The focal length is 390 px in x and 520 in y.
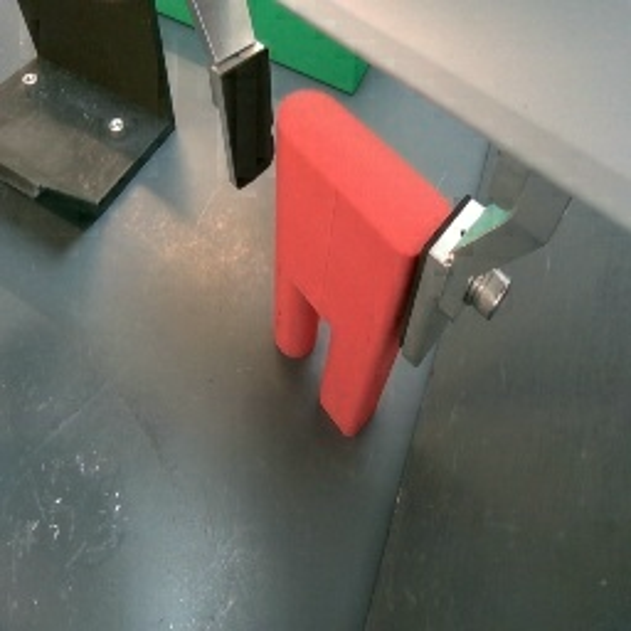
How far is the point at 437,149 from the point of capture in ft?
0.947

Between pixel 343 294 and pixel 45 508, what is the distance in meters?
0.144

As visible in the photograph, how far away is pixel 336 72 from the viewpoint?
30.3 centimetres

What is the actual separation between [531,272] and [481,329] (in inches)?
1.25

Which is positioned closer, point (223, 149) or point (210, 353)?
point (210, 353)

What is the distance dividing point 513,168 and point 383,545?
12.9 cm

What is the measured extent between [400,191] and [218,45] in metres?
0.080

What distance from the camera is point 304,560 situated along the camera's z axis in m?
0.162

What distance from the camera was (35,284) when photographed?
0.209m

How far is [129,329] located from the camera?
202mm

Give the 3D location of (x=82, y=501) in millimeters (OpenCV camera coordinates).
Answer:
(-97, 60, 164)

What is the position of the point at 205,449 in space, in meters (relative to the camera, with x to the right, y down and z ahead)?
(-0.048, 0.047, 0.178)

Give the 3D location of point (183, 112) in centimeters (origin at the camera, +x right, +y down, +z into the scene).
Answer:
(-9.2, -11.3, 28.3)

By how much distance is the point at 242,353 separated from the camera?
0.201 m

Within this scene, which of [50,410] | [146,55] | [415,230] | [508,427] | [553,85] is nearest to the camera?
[553,85]

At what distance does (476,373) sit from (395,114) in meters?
0.189

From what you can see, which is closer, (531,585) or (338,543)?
(531,585)

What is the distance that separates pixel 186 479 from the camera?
0.564 feet

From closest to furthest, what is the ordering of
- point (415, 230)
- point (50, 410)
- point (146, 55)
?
point (415, 230) < point (50, 410) < point (146, 55)

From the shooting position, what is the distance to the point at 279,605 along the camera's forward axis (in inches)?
6.06

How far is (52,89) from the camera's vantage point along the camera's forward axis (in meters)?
0.271

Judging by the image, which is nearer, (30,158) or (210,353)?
(210,353)

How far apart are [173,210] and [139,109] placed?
7.4 cm
